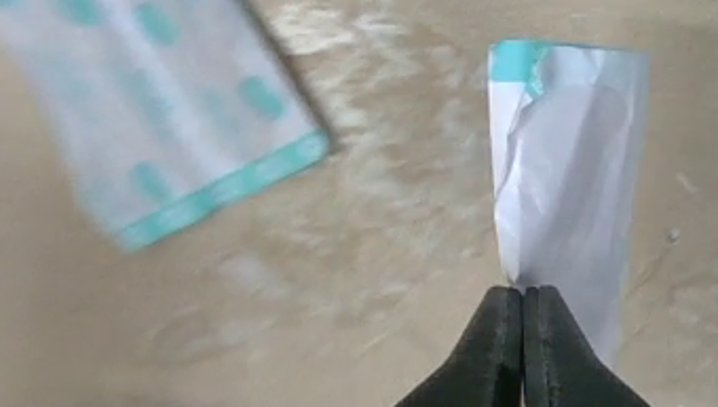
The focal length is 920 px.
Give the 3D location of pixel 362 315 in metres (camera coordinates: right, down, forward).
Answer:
(0.002, 0.027, 0.229)

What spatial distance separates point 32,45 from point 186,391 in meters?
0.091

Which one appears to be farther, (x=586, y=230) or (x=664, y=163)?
(x=664, y=163)

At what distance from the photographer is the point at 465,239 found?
21.9 cm

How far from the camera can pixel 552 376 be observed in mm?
100

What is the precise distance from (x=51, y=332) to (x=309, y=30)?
0.102m

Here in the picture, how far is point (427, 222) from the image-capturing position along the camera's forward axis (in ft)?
0.722

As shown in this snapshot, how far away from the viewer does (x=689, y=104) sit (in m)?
0.201

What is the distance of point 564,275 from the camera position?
14.6 cm

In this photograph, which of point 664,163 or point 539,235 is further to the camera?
point 664,163

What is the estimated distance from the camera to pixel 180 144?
227 millimetres

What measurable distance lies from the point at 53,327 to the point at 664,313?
152 mm

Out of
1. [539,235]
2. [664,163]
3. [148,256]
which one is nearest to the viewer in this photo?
[539,235]

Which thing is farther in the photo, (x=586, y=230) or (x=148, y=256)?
(x=148, y=256)

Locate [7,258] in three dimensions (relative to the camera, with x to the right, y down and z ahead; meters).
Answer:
(-0.085, 0.014, 0.246)

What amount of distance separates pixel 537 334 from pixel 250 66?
4.71 inches

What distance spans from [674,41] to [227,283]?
0.401 feet

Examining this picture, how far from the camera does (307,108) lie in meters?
0.220

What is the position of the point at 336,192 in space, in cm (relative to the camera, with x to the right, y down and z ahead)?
(-0.4, -0.2, 22.4)

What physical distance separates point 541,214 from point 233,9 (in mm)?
100

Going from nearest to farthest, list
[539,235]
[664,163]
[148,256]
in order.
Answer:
[539,235]
[664,163]
[148,256]

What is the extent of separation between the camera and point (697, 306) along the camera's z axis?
0.690ft

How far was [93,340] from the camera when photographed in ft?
0.807
